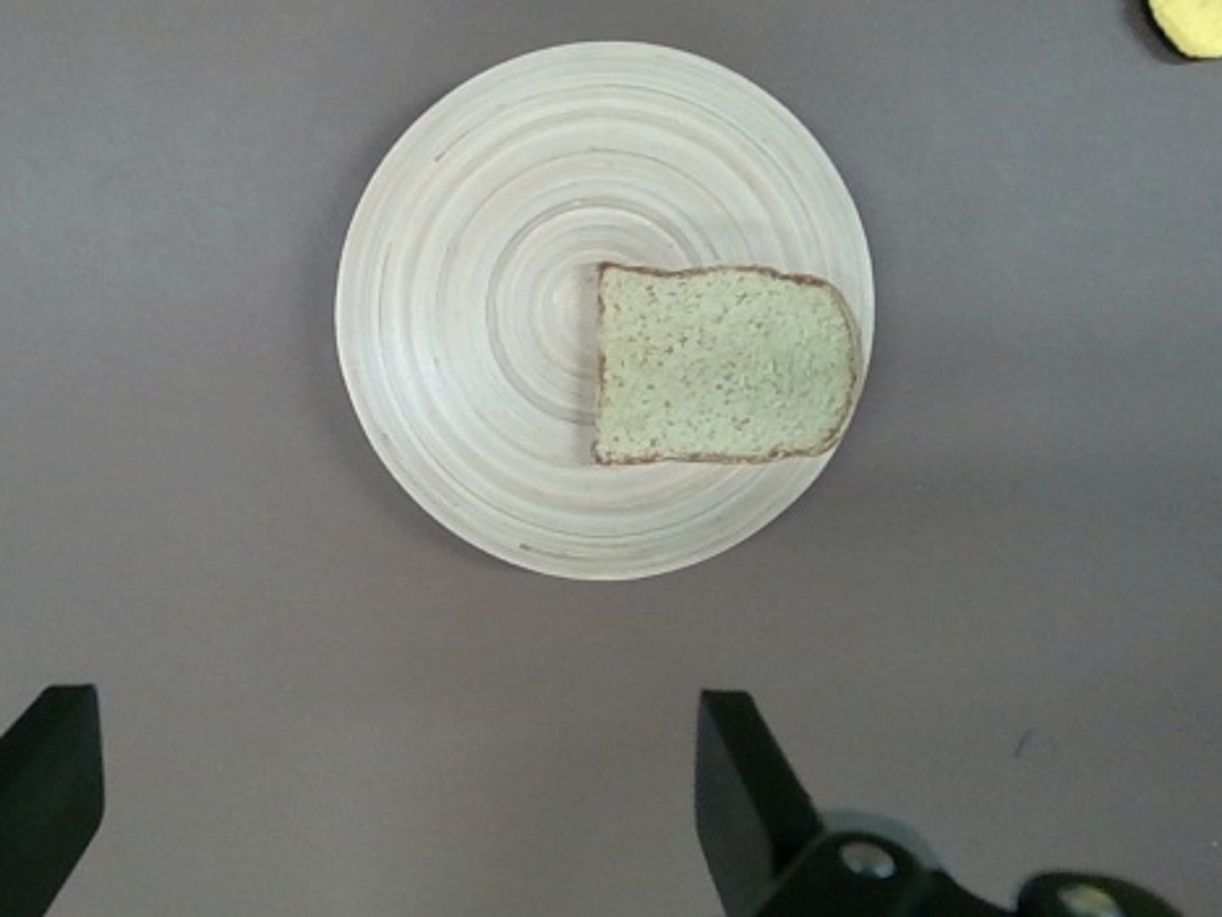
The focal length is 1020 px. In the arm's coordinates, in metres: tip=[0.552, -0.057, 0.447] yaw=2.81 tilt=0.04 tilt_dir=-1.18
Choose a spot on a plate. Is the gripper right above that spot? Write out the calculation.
Plate: at (484, 301)
Where the gripper would land: (464, 426)
Offset right in the image ≈ 0.014 m
Offset up in the image ≈ 0.074 m
Image right, in the arm's axes = (cos(yaw), sin(yaw)) = (cos(2.81), sin(2.81)) = (-0.946, 0.326)
Image up, in the arm's axes = (-sin(yaw), cos(yaw)) = (-0.326, -0.946)
Move = offset right * image right + offset up * image up = 0.014 * (-0.946, 0.326) + 0.074 * (-0.326, -0.946) = (-0.037, -0.065) m
New position = tip + move = (0.552, -0.057) + (-0.037, -0.065) = (0.515, -0.122) m
Length of the move = sqrt((-0.037)^2 + (-0.065)^2) = 0.075 m
Lined up (within 0.02 m)? 0.075 >= 0.02, so no
